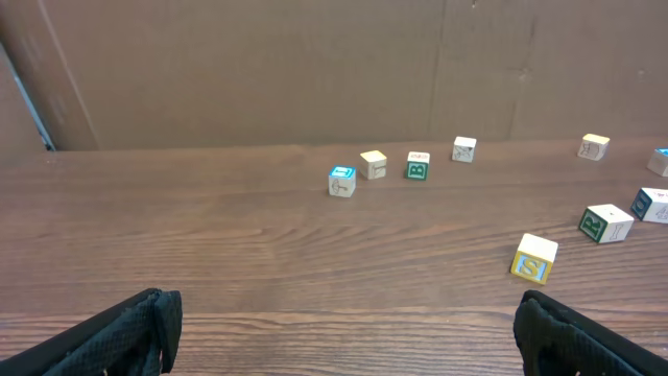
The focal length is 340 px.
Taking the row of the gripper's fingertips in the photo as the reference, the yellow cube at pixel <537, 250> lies above it.
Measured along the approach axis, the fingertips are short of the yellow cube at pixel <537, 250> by 187 mm.
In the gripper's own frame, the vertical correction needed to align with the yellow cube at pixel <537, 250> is 117 mm down.
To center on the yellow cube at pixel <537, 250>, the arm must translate right.
